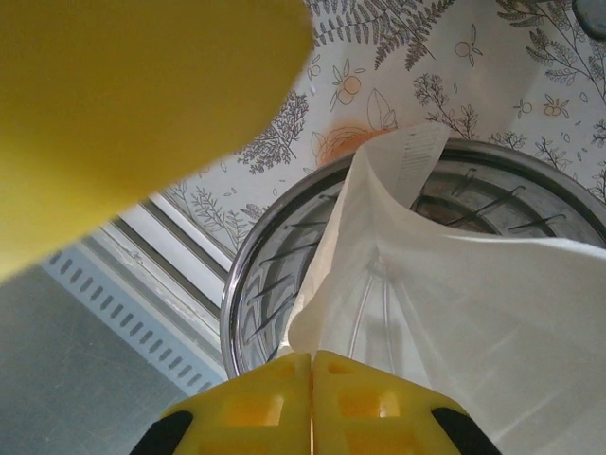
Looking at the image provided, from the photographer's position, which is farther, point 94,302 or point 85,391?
point 85,391

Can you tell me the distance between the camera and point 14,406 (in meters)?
0.362

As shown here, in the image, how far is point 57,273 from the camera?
1.010 feet

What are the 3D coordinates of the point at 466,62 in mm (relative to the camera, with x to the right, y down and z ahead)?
(95, -98, 217)

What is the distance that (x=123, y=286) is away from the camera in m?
0.301

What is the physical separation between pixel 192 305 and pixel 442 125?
226 millimetres

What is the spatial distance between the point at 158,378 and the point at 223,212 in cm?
17.0

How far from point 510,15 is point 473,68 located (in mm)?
32

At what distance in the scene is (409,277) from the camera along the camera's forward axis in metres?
0.190

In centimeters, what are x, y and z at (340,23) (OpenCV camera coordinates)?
(2.1, -12.3, 22.1)

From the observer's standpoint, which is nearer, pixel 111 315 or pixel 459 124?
pixel 459 124

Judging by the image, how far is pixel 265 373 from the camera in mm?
77

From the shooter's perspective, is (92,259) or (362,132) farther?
(92,259)

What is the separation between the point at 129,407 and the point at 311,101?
12.42 inches

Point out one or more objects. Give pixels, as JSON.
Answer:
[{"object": "filter", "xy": [454, 313]}]

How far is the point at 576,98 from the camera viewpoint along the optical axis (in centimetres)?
21.4

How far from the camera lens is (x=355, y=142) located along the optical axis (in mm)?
240

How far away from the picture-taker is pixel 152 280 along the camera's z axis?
0.295 metres
